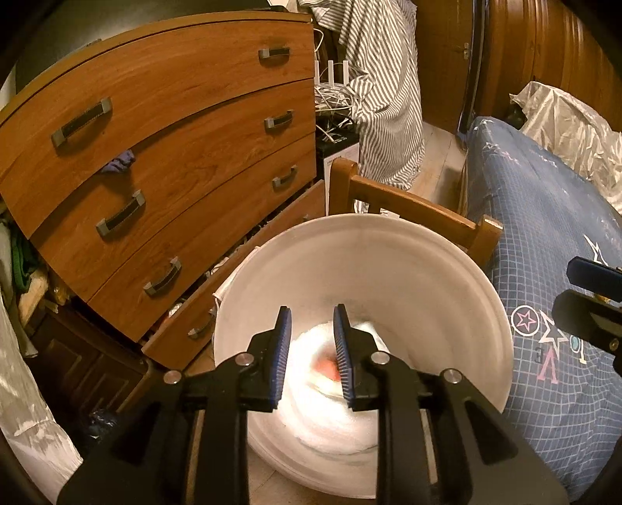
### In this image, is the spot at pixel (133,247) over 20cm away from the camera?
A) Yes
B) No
A)

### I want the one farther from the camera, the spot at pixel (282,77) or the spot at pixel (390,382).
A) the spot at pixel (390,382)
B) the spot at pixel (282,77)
B)

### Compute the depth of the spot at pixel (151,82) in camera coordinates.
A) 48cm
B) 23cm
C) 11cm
B)

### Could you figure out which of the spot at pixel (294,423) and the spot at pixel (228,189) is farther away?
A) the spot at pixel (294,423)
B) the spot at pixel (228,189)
B)

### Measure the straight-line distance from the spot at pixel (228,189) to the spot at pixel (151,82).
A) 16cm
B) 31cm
B)

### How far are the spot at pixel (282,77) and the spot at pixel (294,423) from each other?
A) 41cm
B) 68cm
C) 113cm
B)

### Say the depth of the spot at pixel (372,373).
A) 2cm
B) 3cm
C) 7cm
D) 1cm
C)

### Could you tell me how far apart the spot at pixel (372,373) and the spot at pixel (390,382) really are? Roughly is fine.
1cm

